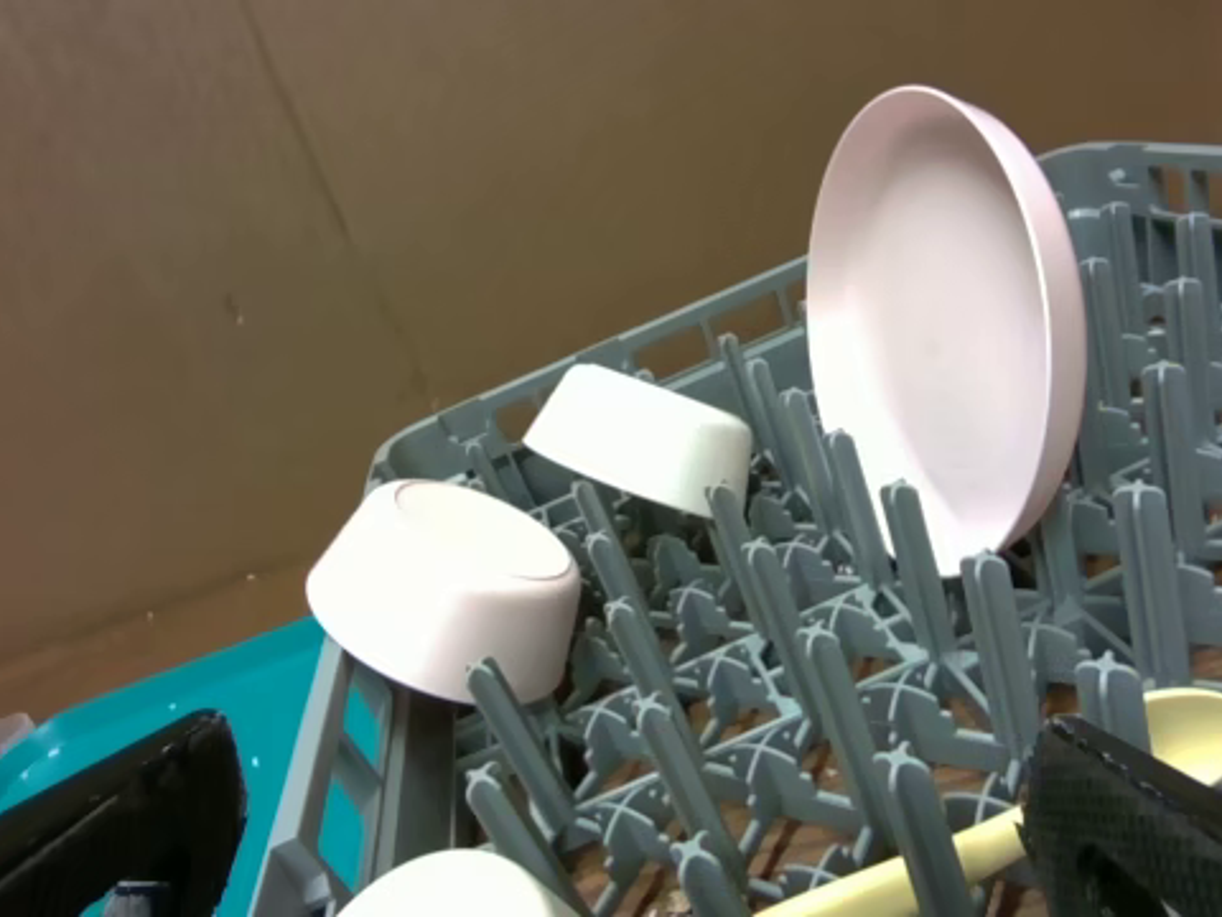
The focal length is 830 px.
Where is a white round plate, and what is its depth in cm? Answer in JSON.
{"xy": [948, 306], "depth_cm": 34.0}
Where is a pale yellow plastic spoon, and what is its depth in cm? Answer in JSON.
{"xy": [1202, 724], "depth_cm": 23.2}
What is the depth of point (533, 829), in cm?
25.2
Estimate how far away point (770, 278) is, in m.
0.513
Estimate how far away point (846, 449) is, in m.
0.333
